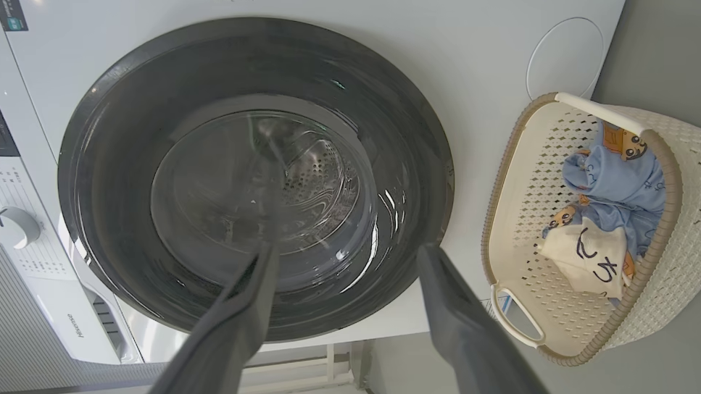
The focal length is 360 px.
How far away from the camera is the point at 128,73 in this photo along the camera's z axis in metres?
0.316

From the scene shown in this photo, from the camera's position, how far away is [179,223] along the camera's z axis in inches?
18.26

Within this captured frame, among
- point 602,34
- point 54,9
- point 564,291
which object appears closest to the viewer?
point 54,9

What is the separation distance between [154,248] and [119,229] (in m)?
0.054

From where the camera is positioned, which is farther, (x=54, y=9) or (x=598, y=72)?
(x=598, y=72)

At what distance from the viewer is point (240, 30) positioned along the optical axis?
1.079 feet

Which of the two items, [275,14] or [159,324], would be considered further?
[159,324]

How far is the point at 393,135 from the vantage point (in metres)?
0.403

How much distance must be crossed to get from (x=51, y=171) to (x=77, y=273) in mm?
159

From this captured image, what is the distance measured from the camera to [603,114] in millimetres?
321

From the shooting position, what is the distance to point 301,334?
22.25 inches

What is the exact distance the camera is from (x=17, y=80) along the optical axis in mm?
335

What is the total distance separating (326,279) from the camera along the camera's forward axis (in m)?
0.545

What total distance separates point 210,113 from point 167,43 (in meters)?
0.080

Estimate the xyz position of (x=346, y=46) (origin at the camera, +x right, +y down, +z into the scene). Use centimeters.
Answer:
(-0.4, -14.6, 34.6)

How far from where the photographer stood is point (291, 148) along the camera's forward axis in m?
0.467

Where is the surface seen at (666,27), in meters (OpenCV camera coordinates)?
(0.340, -0.182, 0.384)

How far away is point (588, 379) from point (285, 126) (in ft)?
1.852

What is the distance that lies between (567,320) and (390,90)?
35.9 cm

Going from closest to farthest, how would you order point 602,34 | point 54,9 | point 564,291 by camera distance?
point 54,9, point 602,34, point 564,291

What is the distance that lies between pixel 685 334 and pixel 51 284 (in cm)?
78.5

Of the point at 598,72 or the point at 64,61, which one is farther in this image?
the point at 598,72

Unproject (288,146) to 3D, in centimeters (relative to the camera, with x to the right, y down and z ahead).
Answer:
(-8.1, -6.6, 46.4)
